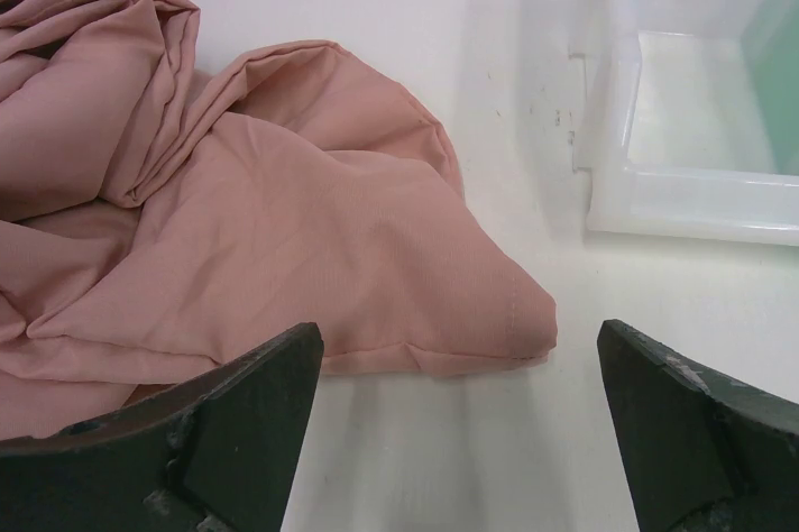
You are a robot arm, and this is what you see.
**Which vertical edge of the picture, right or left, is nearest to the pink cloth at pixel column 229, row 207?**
left

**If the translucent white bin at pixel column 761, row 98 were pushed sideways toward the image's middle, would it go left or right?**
left

